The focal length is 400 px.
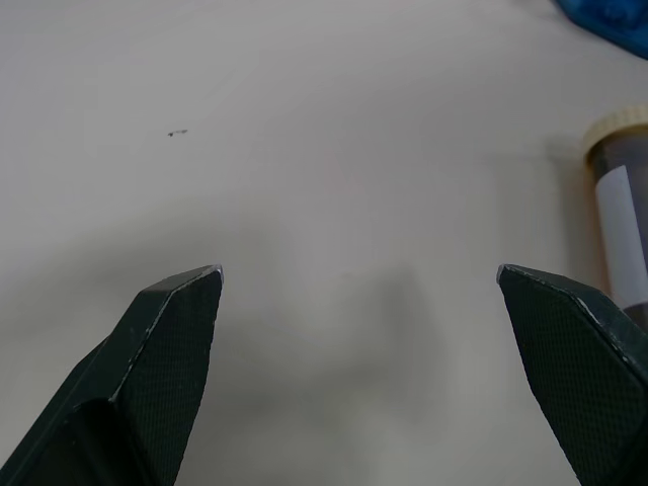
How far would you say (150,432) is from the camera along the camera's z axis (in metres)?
0.063

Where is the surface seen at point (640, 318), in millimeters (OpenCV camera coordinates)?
(100, 24, 124)

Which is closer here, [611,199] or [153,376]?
[153,376]

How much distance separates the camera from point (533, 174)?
0.179m

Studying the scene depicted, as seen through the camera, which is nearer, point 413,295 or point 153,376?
point 153,376

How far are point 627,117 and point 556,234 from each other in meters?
0.056

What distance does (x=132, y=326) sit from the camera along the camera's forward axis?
0.067 m

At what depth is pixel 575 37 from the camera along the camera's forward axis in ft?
0.802

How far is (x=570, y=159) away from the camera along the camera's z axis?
0.603 feet

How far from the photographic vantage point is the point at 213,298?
9.5 cm

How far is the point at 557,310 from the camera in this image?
75mm

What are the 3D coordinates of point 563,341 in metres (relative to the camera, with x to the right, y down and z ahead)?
(0.045, 0.018, 0.074)

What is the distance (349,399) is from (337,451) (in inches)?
0.61

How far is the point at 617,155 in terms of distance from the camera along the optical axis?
159mm

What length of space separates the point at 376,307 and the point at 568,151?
0.124 meters

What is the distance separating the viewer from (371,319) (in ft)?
0.462

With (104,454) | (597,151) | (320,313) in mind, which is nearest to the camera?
(104,454)

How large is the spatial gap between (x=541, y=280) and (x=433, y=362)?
0.056 meters

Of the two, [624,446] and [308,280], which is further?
[308,280]

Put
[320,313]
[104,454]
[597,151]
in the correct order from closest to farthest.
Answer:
[104,454], [320,313], [597,151]

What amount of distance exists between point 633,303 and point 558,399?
3.03 inches

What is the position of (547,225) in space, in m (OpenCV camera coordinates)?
(0.093, -0.007, 0.165)
